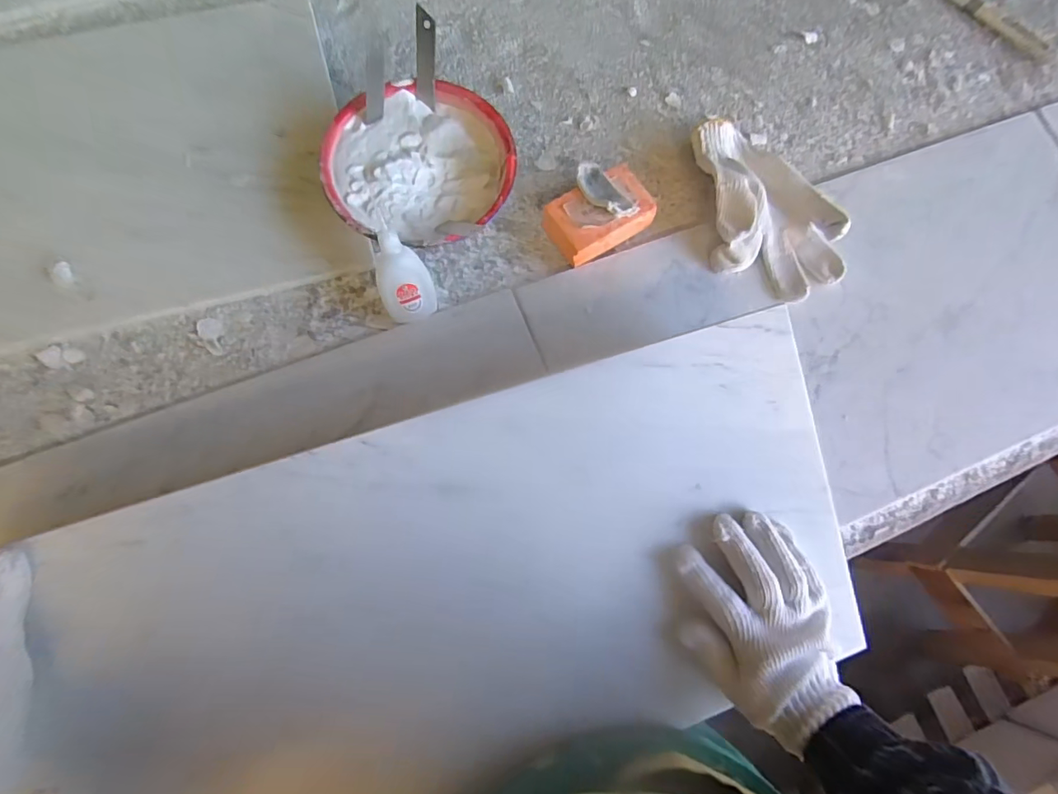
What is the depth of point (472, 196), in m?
0.434
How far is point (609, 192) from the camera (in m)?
0.448
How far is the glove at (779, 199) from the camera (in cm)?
47.7
